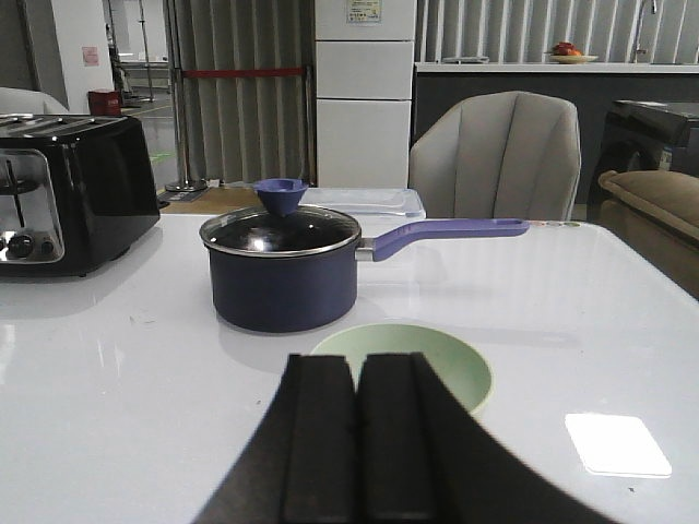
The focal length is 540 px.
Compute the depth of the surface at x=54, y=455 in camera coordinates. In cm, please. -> 38.6 cm
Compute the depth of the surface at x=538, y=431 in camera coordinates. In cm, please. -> 41.4 cm
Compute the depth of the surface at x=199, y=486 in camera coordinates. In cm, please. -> 36.0 cm
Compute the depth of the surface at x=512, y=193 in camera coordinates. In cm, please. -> 154.8 cm
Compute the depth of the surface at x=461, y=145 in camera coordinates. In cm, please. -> 160.5 cm
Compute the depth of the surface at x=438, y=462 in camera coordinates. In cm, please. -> 8.0 cm
